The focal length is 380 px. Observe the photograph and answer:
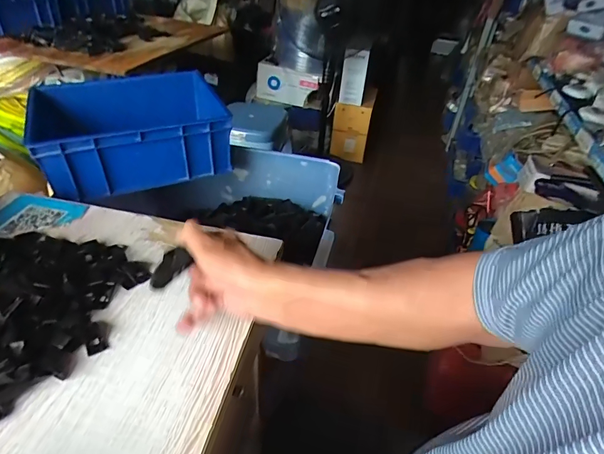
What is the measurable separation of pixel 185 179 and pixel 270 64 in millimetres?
1415

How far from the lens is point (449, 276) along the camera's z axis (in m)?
0.37

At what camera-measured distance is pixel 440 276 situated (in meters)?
0.37

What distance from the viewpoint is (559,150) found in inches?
40.54

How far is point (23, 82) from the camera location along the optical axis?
1588mm

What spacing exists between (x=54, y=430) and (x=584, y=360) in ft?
1.38

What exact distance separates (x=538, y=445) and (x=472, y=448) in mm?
51

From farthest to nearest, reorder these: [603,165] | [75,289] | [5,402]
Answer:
[603,165] → [75,289] → [5,402]

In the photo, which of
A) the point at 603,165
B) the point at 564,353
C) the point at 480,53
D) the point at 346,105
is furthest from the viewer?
the point at 480,53

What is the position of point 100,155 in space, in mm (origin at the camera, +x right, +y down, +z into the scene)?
(-341, -122, 649)

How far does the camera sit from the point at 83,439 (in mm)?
342

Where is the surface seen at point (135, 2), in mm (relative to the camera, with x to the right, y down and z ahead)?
(-779, -1052, 1794)

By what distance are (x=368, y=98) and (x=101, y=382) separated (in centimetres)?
207.0

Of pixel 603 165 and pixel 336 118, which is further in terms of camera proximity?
pixel 336 118

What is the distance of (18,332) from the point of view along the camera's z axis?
1.308 feet

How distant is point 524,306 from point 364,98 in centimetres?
200.5

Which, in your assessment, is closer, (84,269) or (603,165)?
(84,269)

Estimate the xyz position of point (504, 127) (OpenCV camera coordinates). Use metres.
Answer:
(0.690, -0.339, 1.308)

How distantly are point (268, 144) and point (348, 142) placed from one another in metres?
0.79

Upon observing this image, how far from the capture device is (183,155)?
0.72 metres

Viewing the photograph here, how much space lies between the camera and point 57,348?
1.298 feet

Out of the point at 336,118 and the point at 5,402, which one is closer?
the point at 5,402

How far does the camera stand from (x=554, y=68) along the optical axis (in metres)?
1.04
